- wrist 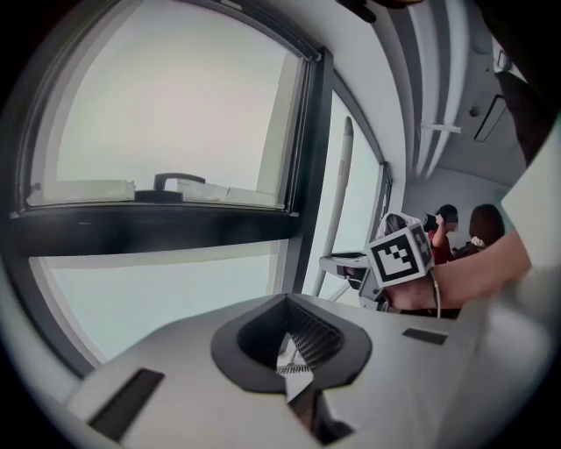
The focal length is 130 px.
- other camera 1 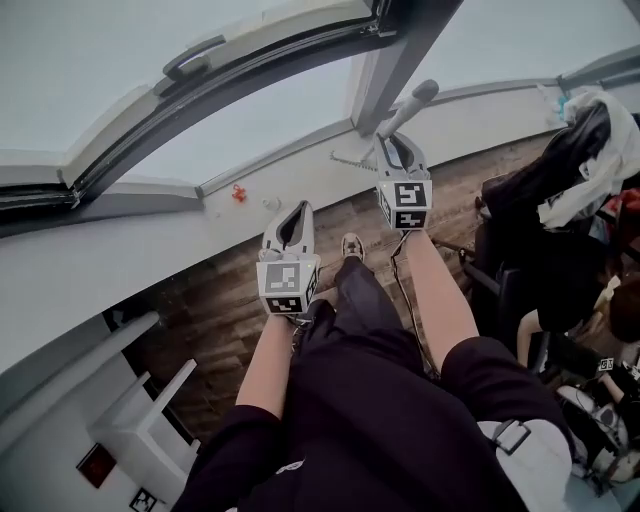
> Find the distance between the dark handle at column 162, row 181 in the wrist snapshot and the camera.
24.0 centimeters.
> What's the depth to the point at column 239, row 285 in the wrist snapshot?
46.8 centimeters.
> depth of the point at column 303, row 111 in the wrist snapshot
I'd say 39.2 centimeters.
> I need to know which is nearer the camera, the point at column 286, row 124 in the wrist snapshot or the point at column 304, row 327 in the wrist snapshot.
Should be the point at column 304, row 327 in the wrist snapshot.
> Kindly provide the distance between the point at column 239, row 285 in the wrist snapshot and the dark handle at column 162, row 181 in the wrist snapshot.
Roughly 41.9 centimeters.
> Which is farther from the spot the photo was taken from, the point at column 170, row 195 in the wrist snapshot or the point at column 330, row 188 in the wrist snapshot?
The more distant is the point at column 330, row 188 in the wrist snapshot.
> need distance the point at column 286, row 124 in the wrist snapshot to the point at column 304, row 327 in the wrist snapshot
59.4 centimeters
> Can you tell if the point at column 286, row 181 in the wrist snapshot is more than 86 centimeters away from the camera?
No
